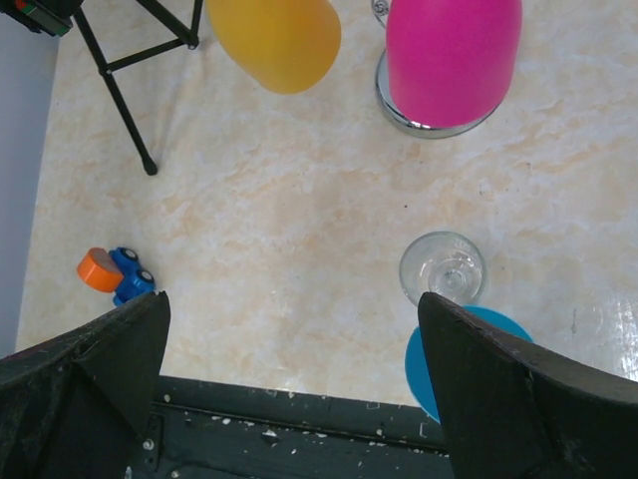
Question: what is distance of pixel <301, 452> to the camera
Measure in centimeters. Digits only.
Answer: 48.0

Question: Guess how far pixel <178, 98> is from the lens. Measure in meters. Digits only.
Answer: 0.655

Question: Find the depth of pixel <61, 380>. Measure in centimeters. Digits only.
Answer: 8.0

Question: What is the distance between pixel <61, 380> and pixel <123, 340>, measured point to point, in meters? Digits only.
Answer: 0.027

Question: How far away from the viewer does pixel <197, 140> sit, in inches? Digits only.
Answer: 24.6

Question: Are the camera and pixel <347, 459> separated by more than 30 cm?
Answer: Yes

